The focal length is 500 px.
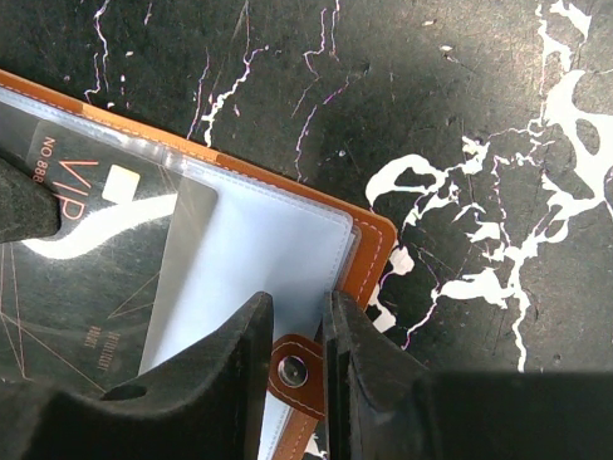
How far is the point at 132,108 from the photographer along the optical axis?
6.04 inches

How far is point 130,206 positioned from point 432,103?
9.4cm

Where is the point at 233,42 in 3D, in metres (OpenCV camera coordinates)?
(-0.021, -0.053, 0.141)

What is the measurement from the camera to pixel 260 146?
0.147 metres

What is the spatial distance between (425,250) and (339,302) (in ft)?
0.103

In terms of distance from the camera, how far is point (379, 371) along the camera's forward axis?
84mm

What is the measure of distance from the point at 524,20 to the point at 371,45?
0.038 m

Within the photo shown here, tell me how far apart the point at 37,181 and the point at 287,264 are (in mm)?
81

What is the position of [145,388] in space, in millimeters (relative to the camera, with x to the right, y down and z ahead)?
(-25, 25, 77)

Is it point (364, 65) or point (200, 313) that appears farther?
point (200, 313)

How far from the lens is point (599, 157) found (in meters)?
0.125

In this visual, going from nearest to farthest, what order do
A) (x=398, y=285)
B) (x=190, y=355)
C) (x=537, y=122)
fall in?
(x=190, y=355) → (x=537, y=122) → (x=398, y=285)

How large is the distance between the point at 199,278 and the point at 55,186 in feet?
0.170

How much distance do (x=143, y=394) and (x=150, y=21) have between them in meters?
0.112

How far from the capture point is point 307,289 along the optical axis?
14.8 centimetres

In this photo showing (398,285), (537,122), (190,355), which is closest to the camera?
(190,355)

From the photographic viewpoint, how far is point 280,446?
0.549 feet

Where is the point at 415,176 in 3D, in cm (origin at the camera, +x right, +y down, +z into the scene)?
(3.1, -1.5, 13.8)

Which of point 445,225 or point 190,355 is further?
point 445,225

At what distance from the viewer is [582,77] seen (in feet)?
0.399

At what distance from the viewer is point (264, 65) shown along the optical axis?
0.140 meters

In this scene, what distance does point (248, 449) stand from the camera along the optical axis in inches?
3.75
